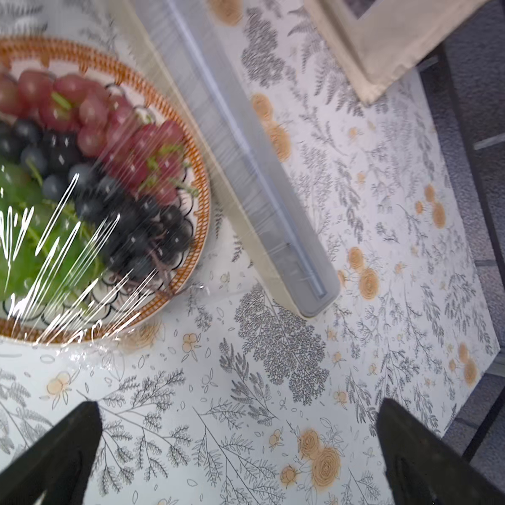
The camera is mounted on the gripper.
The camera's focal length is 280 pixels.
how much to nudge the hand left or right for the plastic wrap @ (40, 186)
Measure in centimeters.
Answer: Best guess: 13.5 centimetres to the left.
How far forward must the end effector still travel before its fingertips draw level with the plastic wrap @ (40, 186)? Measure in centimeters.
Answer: 13.0 centimetres more.
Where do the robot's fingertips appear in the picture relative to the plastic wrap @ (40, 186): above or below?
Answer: In the picture, the robot's fingertips are below the plastic wrap @ (40, 186).
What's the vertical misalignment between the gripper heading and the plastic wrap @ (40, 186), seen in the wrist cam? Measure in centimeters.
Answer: Roughly 4.0 centimetres up.
